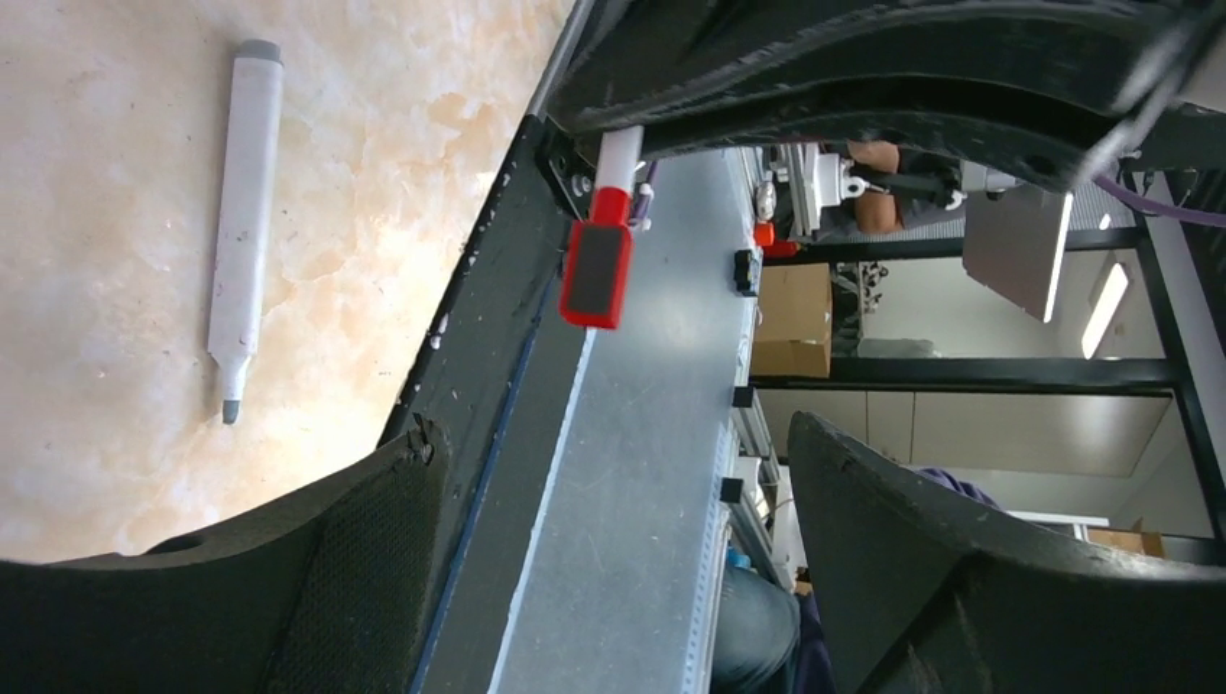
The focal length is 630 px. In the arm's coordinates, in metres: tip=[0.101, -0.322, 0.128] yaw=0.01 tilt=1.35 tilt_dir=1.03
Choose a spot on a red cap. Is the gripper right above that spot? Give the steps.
Red cap: at (597, 272)
Going straight down, the gripper lands at: (274, 425)
Error right in the image ~ -0.009 m (as if seen from straight overhead; perspective puts the point's pixel right of the landing spot)
Error up in the image ~ 0.036 m
Image right, in the arm's axes = (cos(yaw), sin(yaw)) = (cos(0.01), sin(0.01)) = (1.000, 0.010)
Image up, in the arm's axes = (-sin(yaw), cos(yaw)) = (-0.010, 1.000)
Move = error right * image right + error up * image up = -0.009 * (1.000, 0.010) + 0.036 * (-0.010, 1.000) = (-0.009, 0.036) m
Target = tip + move = (0.101, -0.322) + (-0.009, 0.036) = (0.092, -0.286) m
Length of the move = sqrt((-0.009)**2 + 0.036**2) = 0.037 m
Lined up (within 0.02 m)? 0.037 >= 0.02, so no
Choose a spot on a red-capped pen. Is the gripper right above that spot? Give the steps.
Red-capped pen: at (620, 151)
Going straight down, the gripper lands at: (274, 425)
Error right in the image ~ -0.002 m
Error up in the image ~ 0.068 m
Image right, in the arm's axes = (cos(yaw), sin(yaw)) = (cos(0.01), sin(0.01)) = (1.000, 0.010)
Image up, in the arm's axes = (-sin(yaw), cos(yaw)) = (-0.010, 1.000)
Move = error right * image right + error up * image up = -0.002 * (1.000, 0.010) + 0.068 * (-0.010, 1.000) = (-0.003, 0.068) m
Target = tip + move = (0.101, -0.322) + (-0.003, 0.068) = (0.098, -0.254) m
Length of the move = sqrt((-0.003)**2 + 0.068**2) = 0.068 m
Lined up (within 0.02 m)? 0.068 >= 0.02, so no
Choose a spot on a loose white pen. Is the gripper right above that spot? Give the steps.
Loose white pen: at (243, 217)
Going straight down, the gripper lands at: (274, 425)
Error right in the image ~ -0.022 m
Error up in the image ~ 0.059 m
Image right, in the arm's axes = (cos(yaw), sin(yaw)) = (cos(0.01), sin(0.01)) = (1.000, 0.010)
Image up, in the arm's axes = (-sin(yaw), cos(yaw)) = (-0.010, 1.000)
Move = error right * image right + error up * image up = -0.022 * (1.000, 0.010) + 0.059 * (-0.010, 1.000) = (-0.023, 0.059) m
Target = tip + move = (0.101, -0.322) + (-0.023, 0.059) = (0.078, -0.263) m
Length of the move = sqrt((-0.023)**2 + 0.059**2) = 0.063 m
Lined up (within 0.02 m)? 0.063 >= 0.02, so no
